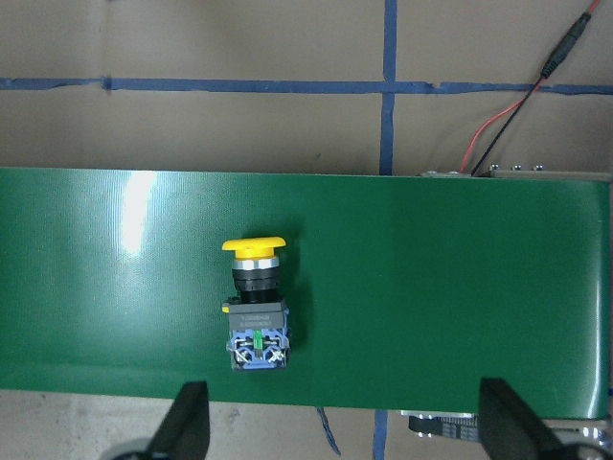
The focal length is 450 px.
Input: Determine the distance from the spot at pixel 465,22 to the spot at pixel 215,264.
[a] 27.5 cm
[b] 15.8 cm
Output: a
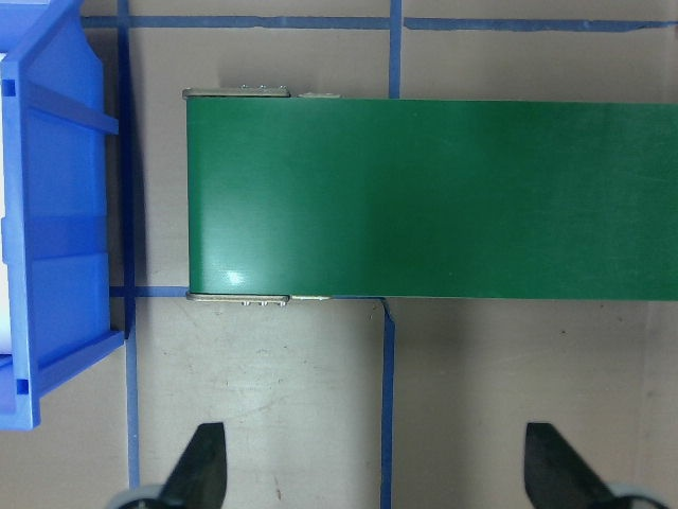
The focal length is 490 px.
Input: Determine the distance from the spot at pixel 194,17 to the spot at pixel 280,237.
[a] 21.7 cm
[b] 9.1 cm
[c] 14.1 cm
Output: a
